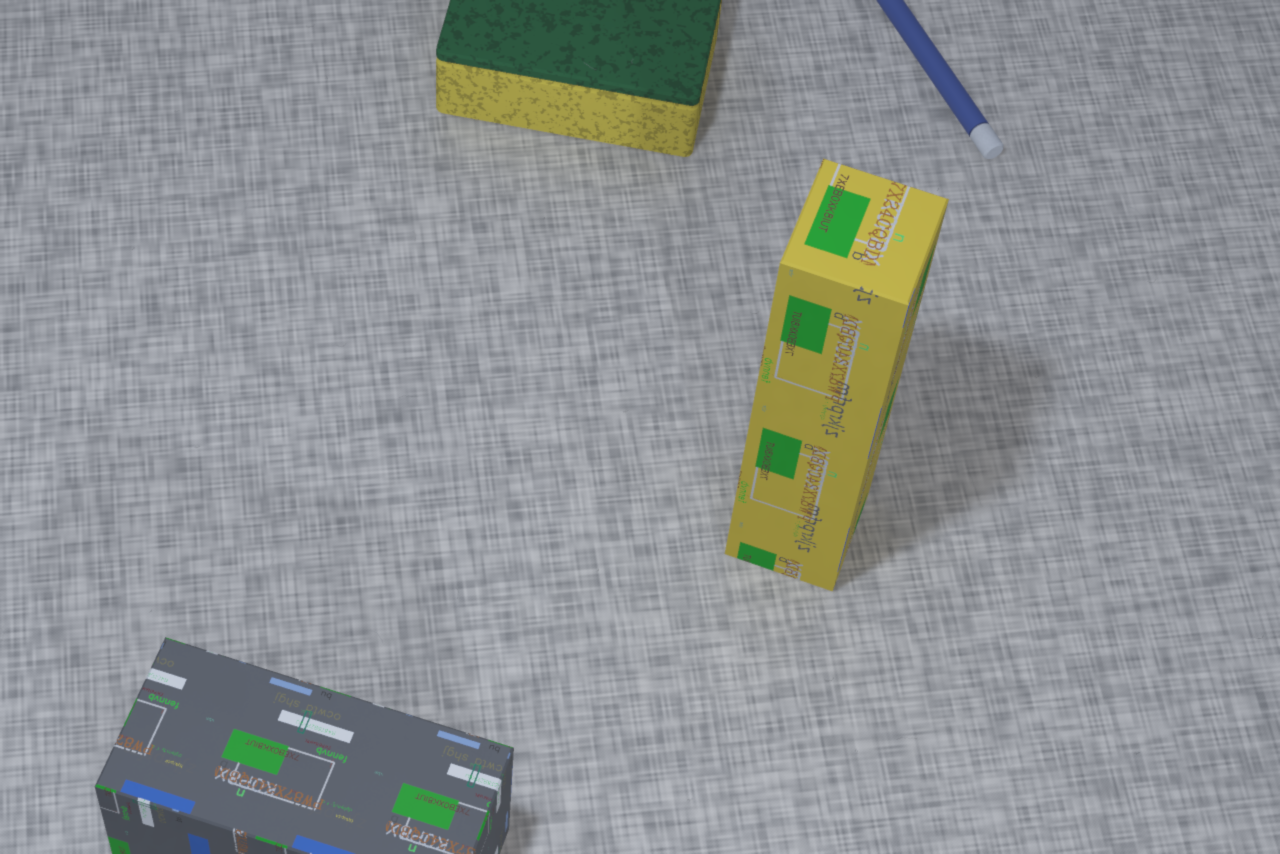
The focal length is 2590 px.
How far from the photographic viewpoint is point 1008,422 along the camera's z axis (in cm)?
104.4

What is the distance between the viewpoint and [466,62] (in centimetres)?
107.7

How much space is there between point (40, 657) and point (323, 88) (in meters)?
0.29

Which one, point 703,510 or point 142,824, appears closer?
point 142,824

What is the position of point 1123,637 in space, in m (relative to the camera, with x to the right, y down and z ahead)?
(0.186, 0.081, 0.994)

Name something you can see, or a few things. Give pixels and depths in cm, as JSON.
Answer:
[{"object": "box", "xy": [831, 369], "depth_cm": 87.8}]

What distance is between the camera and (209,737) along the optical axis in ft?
2.85

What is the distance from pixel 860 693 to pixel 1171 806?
0.398ft

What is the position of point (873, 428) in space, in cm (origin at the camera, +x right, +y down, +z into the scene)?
(8.1, 0.1, 89.8)

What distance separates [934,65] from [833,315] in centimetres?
30.9

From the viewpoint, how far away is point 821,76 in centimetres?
113.5

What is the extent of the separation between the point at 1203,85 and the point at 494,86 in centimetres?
31.7

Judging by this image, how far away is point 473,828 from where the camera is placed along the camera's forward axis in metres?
0.86

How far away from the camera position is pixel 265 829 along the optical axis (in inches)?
33.61

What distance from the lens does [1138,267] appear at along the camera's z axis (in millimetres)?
1091

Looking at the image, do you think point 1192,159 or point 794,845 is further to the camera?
point 1192,159

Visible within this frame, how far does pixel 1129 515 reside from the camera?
3.359 ft

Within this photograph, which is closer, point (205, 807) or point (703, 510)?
point (205, 807)
